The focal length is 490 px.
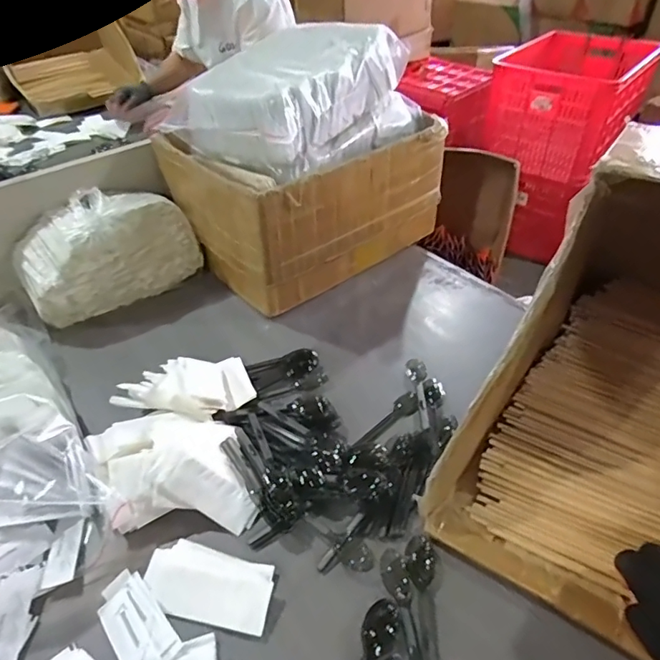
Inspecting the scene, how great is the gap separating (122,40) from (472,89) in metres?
1.216

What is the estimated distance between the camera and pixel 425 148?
0.806 metres

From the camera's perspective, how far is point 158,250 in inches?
31.30

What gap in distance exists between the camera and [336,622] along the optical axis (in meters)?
0.460

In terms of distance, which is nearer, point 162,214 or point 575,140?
point 162,214

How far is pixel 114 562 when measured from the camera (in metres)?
0.502

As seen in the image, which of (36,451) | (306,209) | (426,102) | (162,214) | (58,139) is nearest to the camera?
(36,451)

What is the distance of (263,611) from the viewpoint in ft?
1.487

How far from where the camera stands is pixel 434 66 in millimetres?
1964

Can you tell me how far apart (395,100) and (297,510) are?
0.671m

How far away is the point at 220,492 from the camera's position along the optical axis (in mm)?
528

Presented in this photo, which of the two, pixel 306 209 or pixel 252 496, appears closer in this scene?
pixel 252 496

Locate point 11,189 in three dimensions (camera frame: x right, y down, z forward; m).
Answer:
(-0.467, -0.207, 0.722)

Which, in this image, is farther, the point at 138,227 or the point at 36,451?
the point at 138,227

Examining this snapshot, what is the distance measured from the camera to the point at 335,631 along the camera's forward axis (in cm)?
45.3

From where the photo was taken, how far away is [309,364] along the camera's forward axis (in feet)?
2.224

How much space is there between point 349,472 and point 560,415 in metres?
0.277

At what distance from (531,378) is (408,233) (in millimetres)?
357

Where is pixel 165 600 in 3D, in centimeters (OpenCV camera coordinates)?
(-15.6, 25.7, 46.5)

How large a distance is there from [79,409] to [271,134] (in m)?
0.447

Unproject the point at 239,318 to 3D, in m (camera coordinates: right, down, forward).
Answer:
(-0.148, -0.018, 0.803)

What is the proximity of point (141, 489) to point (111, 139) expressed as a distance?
1.128 meters

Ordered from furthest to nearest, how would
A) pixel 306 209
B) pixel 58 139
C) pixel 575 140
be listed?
pixel 575 140, pixel 58 139, pixel 306 209
